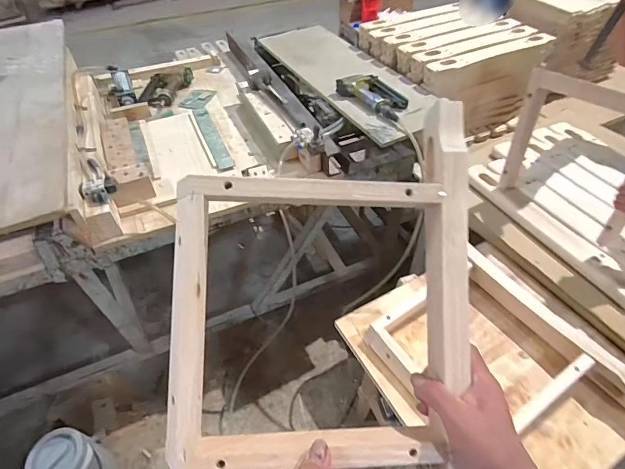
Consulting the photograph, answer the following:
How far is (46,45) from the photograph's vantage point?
134.6cm

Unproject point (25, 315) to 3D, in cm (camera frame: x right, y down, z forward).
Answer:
(-134.8, 38.2, 177.7)

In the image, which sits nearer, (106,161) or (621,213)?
(621,213)

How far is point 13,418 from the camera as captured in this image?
1.31 metres

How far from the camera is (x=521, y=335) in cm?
78.5

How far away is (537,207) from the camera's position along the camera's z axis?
94.7 cm

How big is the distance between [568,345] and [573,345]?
1.0 cm

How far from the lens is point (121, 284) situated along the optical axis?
48.32 inches

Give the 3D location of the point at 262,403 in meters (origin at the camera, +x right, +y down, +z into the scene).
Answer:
(-0.191, 0.646, 1.450)

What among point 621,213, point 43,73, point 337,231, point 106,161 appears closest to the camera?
point 621,213

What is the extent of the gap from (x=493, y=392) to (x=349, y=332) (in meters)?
0.42

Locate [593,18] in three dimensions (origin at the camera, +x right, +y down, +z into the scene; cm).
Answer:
(96.2, -73.8, 129.8)

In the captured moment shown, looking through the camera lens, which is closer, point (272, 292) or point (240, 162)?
point (240, 162)

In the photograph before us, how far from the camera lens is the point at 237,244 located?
193.4 centimetres

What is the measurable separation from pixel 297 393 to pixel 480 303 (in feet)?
3.00

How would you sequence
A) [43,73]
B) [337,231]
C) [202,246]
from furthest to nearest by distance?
1. [337,231]
2. [43,73]
3. [202,246]

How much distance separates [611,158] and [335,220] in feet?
3.83

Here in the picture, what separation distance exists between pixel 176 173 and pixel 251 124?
0.37 m

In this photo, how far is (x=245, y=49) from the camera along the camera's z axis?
148.1cm

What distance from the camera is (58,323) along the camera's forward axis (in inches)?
61.46

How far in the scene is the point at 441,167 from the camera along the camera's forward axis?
42.1 centimetres

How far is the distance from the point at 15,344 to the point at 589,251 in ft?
6.79

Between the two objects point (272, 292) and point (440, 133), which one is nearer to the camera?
point (440, 133)
